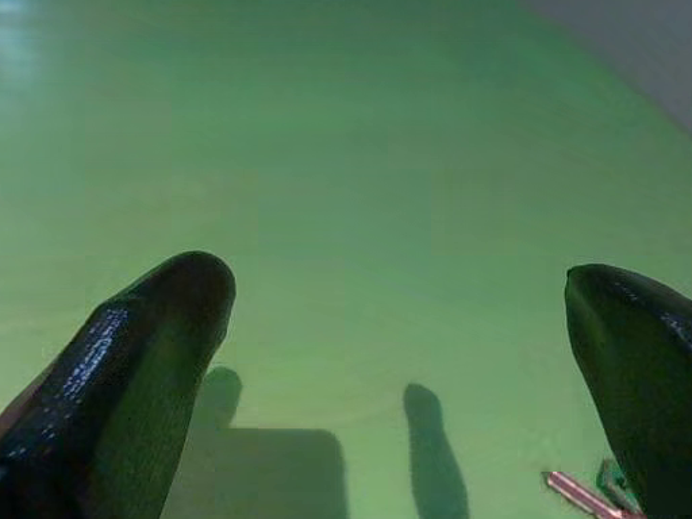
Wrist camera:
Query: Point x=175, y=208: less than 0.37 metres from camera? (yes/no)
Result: yes
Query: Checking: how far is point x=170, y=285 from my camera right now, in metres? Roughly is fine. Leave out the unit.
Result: 0.08
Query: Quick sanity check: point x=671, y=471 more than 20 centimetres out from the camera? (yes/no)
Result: no
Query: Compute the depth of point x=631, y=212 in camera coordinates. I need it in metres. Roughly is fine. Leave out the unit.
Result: 0.32
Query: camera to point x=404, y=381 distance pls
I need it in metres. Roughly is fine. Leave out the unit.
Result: 0.21
